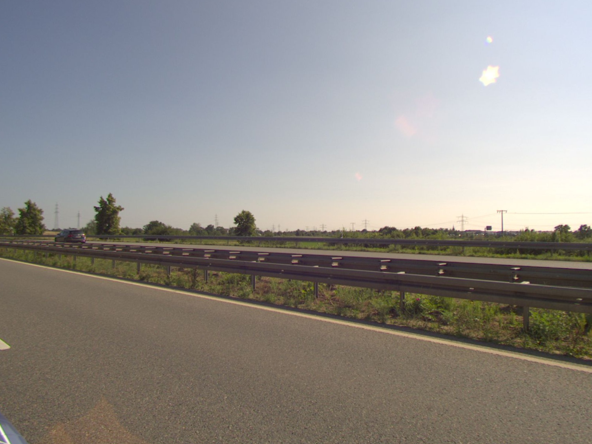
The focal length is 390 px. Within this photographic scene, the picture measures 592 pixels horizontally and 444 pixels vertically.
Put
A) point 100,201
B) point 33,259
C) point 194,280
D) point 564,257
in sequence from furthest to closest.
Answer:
point 100,201
point 33,259
point 564,257
point 194,280

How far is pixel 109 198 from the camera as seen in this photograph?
58.7 meters

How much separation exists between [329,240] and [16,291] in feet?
61.6

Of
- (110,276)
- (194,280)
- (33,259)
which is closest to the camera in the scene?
(194,280)

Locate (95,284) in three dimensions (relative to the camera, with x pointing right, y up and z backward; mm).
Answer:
(-5588, -1707, -11050)

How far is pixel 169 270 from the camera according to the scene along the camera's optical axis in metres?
13.8

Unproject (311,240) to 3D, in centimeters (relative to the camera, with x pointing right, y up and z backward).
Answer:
(112, -121, -2730)

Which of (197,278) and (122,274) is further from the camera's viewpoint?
(122,274)

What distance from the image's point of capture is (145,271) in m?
13.8

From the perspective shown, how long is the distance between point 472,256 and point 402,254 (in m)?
3.77

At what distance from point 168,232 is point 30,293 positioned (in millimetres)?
38438

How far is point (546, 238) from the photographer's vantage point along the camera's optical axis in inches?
855

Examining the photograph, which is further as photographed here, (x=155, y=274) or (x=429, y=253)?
(x=429, y=253)

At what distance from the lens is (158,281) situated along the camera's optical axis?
1145cm

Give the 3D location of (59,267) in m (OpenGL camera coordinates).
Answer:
(-9.83, -1.86, -16.52)

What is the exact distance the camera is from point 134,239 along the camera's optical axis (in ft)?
148

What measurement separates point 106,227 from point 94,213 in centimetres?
270

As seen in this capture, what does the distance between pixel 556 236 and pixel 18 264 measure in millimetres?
27610

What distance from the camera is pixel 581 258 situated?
17.3m

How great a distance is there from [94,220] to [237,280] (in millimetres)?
55195

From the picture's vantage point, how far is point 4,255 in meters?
23.7

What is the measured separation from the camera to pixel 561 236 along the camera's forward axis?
21460 mm

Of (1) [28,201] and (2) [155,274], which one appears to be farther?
(1) [28,201]
